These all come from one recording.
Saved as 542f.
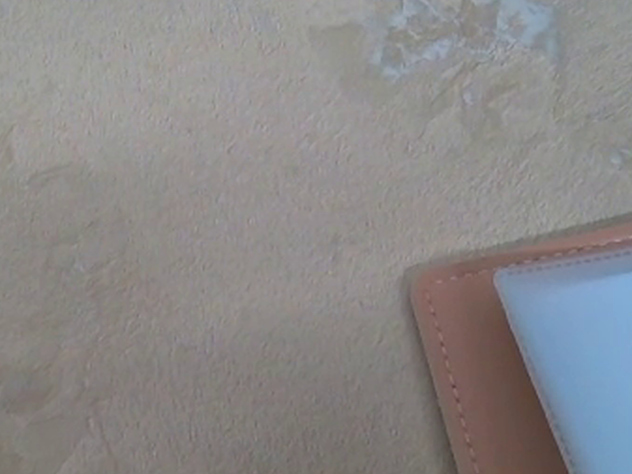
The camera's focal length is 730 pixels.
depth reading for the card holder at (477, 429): 15 centimeters
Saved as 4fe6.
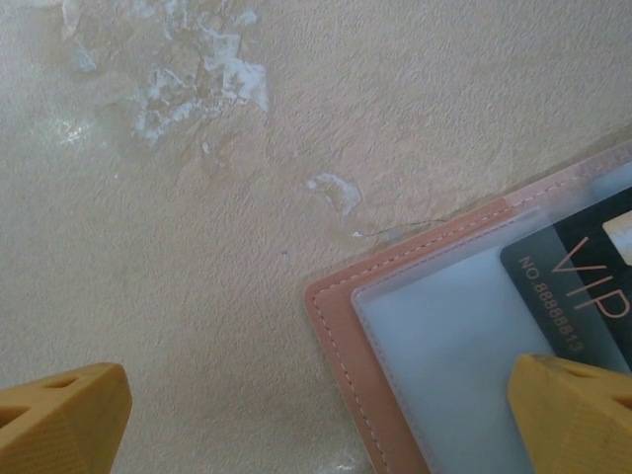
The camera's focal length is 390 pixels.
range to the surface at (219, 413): 11 centimeters
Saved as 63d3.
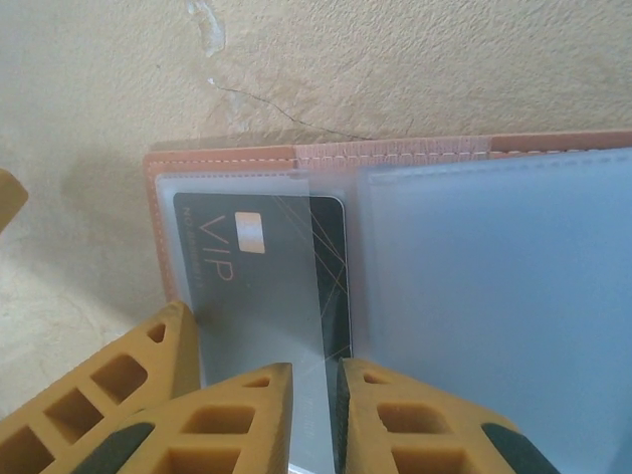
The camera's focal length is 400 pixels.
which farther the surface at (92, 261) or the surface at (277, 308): the surface at (92, 261)
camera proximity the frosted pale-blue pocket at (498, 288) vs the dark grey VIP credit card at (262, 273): the frosted pale-blue pocket
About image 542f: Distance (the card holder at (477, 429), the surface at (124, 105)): 11 centimeters
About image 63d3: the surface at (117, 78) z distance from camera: 12 centimeters
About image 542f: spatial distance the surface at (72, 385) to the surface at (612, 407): 11 centimeters
